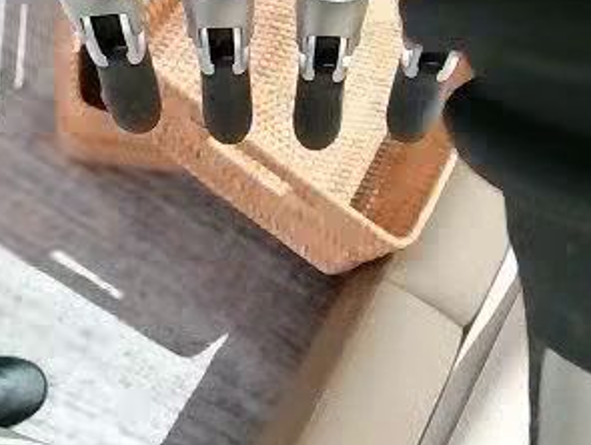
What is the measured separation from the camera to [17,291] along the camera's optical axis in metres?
0.564

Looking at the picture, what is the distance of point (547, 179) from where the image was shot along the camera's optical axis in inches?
2.40

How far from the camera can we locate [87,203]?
611 mm

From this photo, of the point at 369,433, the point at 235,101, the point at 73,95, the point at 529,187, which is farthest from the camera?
the point at 73,95

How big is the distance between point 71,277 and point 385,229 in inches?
11.75

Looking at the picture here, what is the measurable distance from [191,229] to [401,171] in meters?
0.223

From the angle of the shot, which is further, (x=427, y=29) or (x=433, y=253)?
(x=433, y=253)

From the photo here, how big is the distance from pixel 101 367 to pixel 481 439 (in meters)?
0.349

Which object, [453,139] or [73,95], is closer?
[453,139]

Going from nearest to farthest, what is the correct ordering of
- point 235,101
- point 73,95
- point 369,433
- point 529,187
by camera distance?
point 529,187, point 235,101, point 369,433, point 73,95

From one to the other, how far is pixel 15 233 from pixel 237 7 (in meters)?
0.493

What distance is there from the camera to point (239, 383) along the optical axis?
63.8 cm

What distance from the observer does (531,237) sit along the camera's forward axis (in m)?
0.069

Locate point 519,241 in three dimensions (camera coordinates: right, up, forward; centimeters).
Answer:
(2.5, -0.2, 7.3)

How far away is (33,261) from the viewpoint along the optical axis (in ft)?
1.888

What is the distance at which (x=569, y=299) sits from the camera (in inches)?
2.68

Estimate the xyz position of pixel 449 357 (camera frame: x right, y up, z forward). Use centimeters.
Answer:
(11.8, -10.5, 48.3)

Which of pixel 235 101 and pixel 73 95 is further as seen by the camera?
pixel 73 95

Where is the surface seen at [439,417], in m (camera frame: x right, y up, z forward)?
(0.103, -0.141, 0.450)

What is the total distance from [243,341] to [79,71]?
307 mm

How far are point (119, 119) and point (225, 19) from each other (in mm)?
40

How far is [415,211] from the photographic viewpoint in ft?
1.682

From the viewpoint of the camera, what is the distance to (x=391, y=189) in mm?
581
